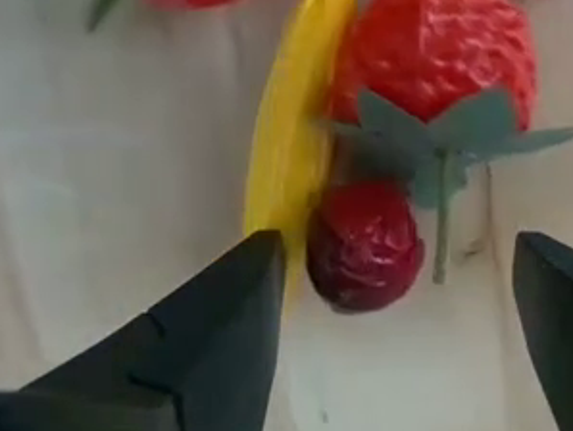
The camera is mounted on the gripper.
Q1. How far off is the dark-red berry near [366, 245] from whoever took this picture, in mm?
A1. Approximately 98 millimetres

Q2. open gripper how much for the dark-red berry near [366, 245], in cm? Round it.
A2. Approximately 2 centimetres

